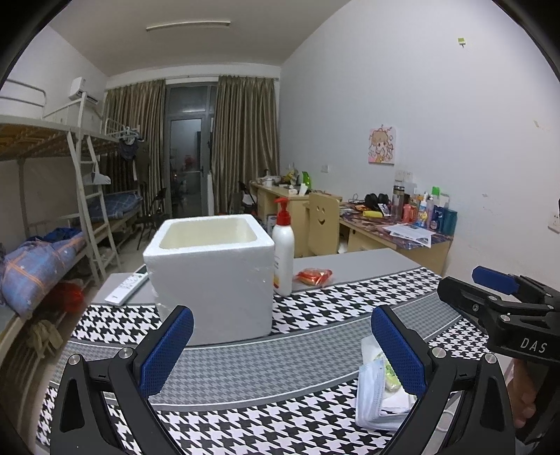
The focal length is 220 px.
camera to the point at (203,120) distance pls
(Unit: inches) Maybe 127.6 in.
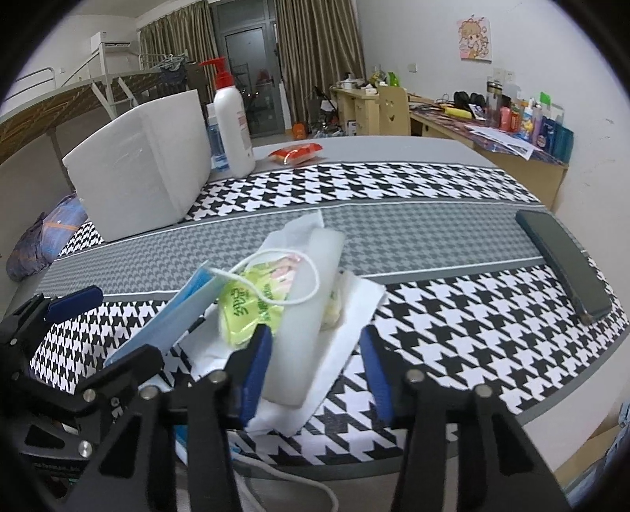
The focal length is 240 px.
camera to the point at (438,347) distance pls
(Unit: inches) Maybe 5.1 in.
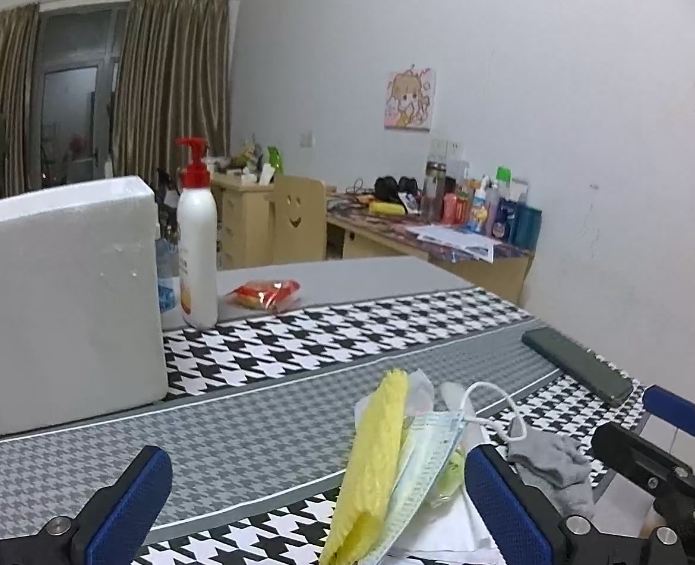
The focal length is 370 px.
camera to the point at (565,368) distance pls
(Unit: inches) Maybe 14.8 in.
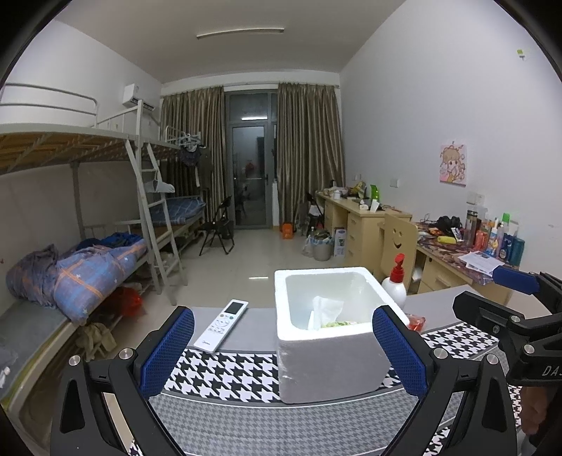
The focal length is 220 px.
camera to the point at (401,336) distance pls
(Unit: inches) Maybe 3.1 in.
